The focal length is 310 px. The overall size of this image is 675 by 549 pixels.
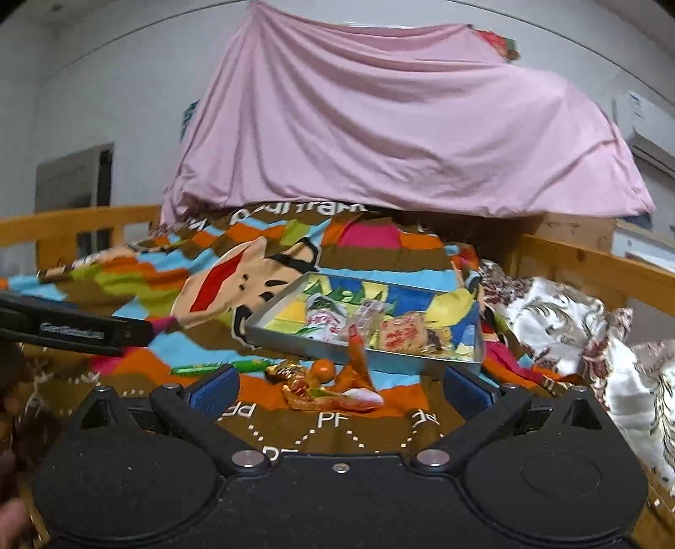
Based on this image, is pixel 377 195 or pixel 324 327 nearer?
pixel 324 327

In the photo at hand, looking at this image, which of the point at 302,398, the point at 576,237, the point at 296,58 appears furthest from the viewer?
the point at 296,58

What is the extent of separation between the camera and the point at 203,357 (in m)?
0.410

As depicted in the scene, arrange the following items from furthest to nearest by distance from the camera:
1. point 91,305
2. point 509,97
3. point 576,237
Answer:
point 509,97, point 576,237, point 91,305

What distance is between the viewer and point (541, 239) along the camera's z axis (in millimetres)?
641

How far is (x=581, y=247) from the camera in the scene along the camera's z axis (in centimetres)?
47.8

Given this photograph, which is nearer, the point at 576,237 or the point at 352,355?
the point at 352,355

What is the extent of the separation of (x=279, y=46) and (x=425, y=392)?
1252 millimetres

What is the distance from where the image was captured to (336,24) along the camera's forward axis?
3.284 feet

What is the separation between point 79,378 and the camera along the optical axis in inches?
10.03

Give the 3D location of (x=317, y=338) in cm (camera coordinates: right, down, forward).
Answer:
(-3.4, 6.8, 45.6)

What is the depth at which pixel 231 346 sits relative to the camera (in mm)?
457

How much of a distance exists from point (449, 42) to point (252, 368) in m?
1.374

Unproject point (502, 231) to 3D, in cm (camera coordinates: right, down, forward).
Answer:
(49.9, -18.6, 87.9)

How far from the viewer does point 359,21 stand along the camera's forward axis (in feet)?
3.276

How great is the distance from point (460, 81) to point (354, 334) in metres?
0.808

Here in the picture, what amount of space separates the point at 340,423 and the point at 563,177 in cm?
80.0

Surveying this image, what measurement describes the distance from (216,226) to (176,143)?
2.511ft

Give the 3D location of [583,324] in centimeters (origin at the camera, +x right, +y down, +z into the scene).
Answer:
(37.7, 5.1, 38.5)

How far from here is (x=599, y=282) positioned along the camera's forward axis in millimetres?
419

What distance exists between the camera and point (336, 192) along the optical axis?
2.843 ft

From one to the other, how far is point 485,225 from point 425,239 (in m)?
0.382

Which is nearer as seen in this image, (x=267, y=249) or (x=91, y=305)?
(x=91, y=305)
